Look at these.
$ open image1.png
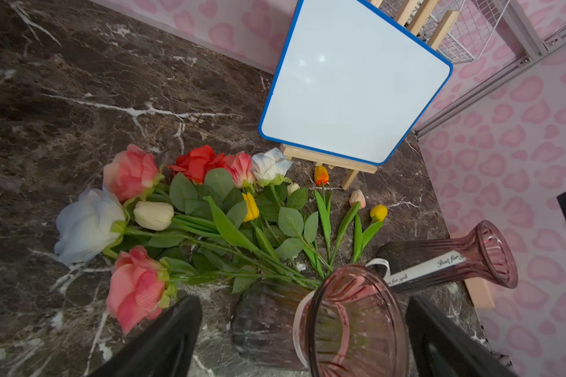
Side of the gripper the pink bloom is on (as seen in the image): left
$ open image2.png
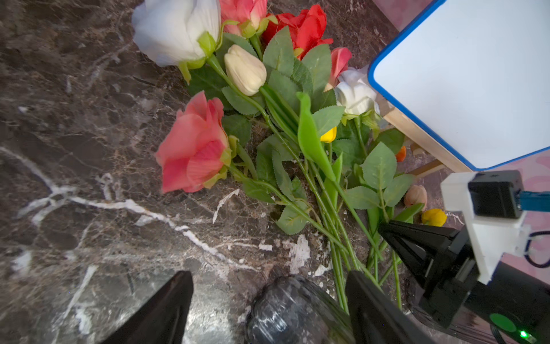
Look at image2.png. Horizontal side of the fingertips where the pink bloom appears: left
